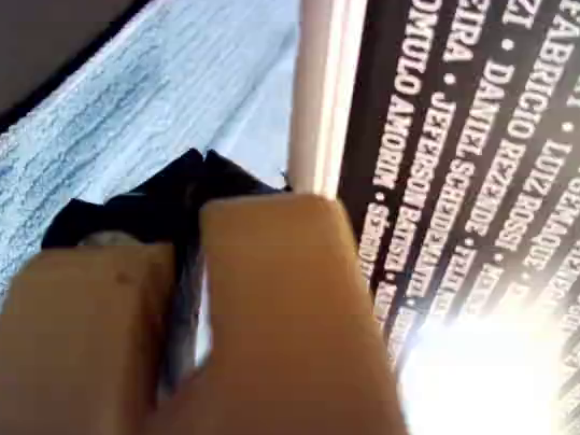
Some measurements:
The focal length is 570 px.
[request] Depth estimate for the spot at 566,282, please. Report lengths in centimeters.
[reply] about 76.1 cm
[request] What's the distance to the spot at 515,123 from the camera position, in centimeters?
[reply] about 61.0 cm
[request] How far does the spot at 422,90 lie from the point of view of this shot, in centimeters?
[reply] about 62.1 cm
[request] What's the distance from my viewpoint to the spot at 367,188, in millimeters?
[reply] about 767 mm
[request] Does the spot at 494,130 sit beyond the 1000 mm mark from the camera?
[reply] nope
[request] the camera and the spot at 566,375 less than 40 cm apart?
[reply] nope
